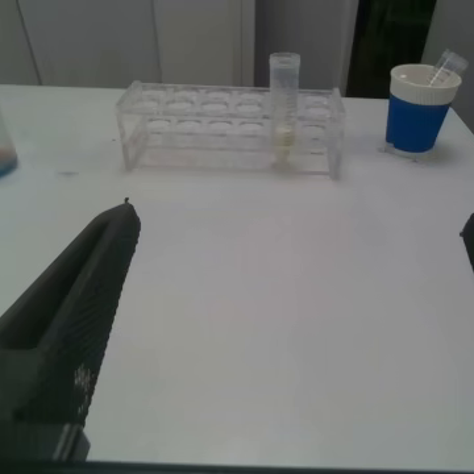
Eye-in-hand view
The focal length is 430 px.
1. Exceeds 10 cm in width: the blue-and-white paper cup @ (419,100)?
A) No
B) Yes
A
